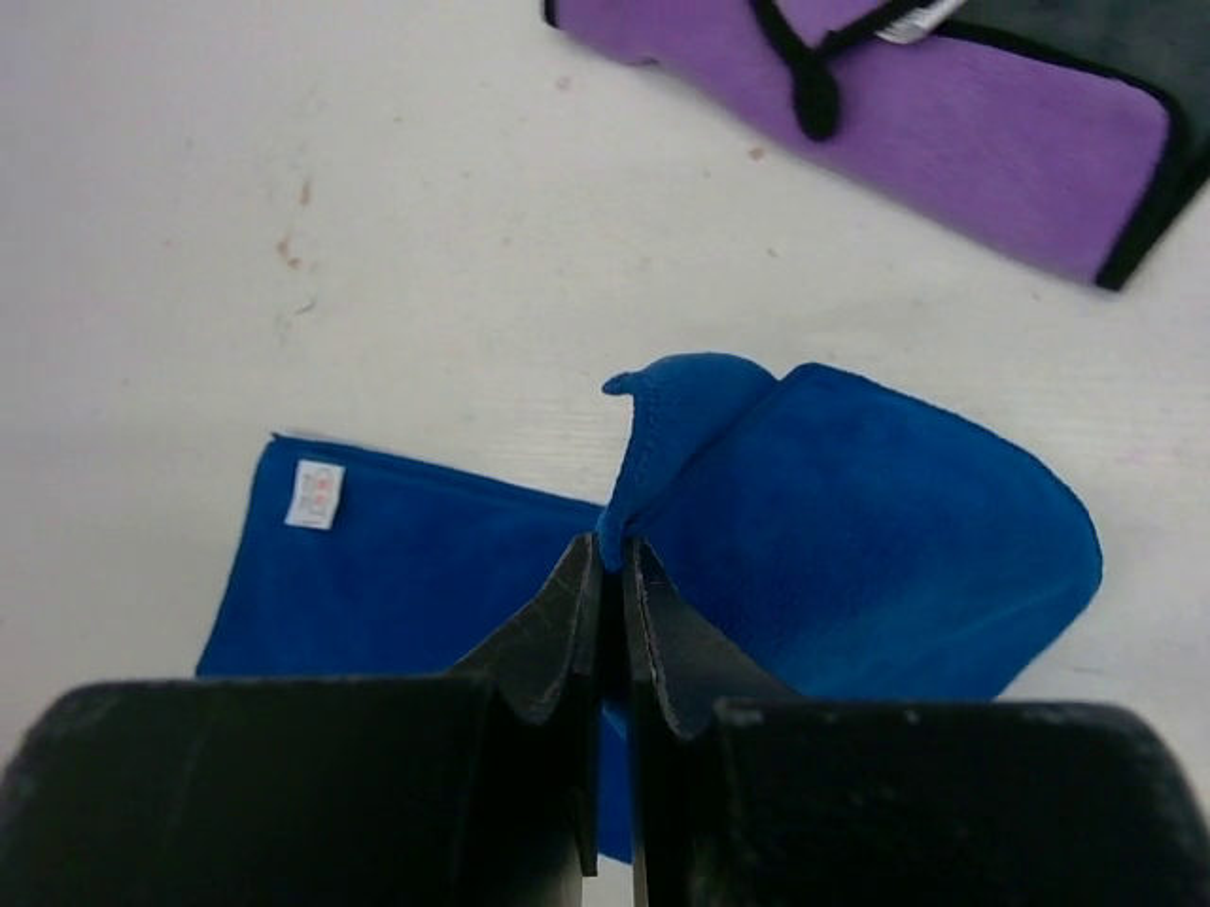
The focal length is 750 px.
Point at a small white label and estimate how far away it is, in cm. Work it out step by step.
Pixel: (316, 480)
Opposite edges: (308, 527), (321, 464)
Size in pixels = √((321 − 308)² + (527 − 464)²) = 64 px
Real size ≈ 3.4 cm
Distance from the camera = focal length × real size / size in pixels = 750 × 3.4 / 64 = 39.8 cm
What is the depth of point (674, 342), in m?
0.342
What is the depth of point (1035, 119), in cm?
28.7
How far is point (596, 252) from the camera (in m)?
0.357
